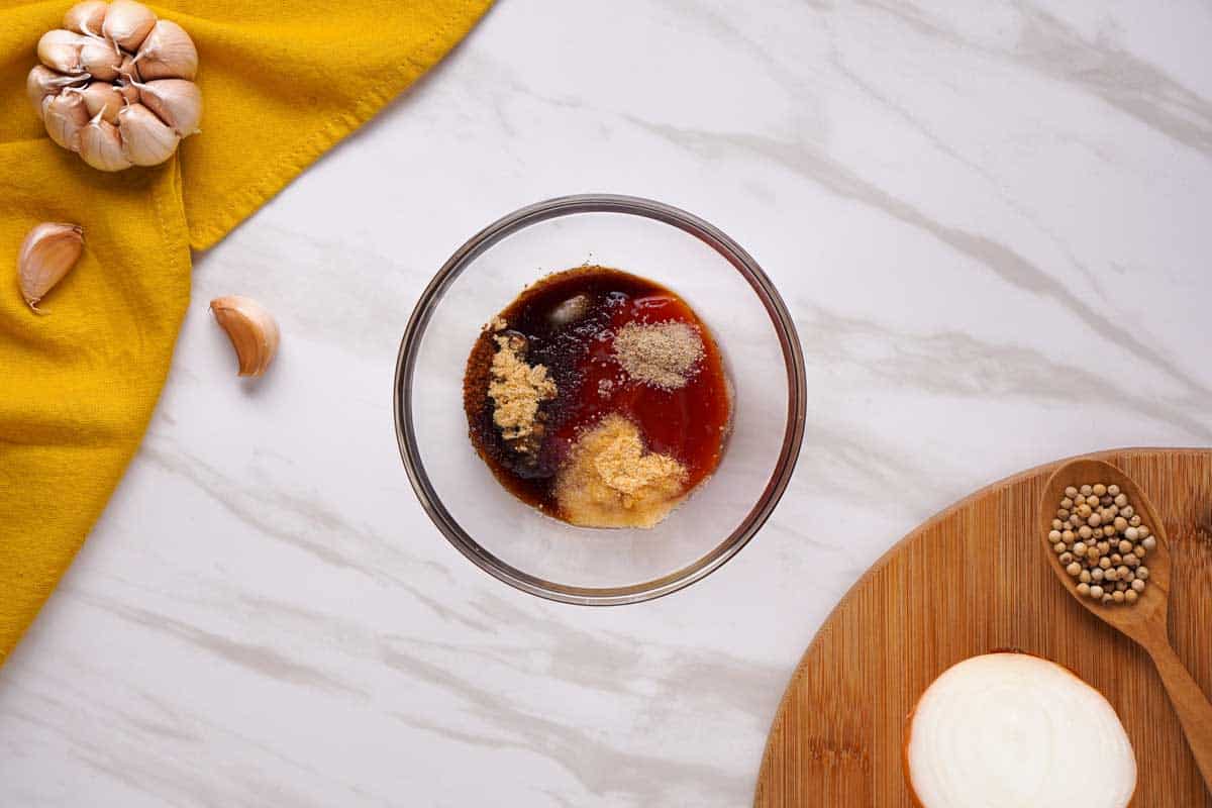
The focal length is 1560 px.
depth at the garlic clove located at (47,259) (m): 0.644
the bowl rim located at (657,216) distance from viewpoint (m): 0.616
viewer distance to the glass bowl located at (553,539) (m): 0.613
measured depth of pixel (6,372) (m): 0.654
